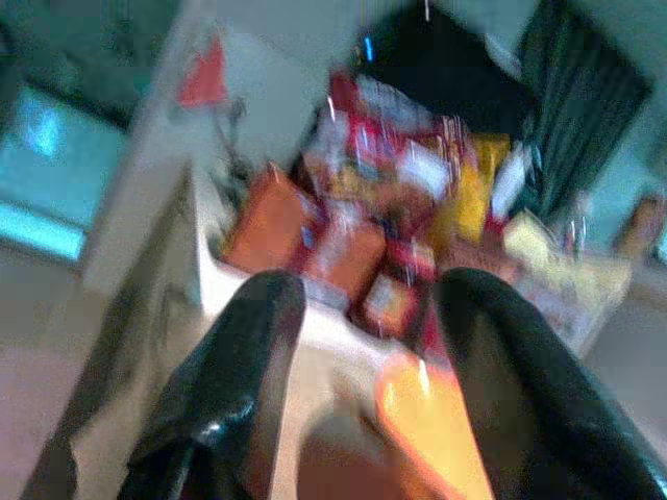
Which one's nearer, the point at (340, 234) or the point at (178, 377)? the point at (178, 377)
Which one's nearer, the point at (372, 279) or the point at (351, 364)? the point at (351, 364)
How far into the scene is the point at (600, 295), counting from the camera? approximately 52.4 cm
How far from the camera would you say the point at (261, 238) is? approximately 46.8 cm
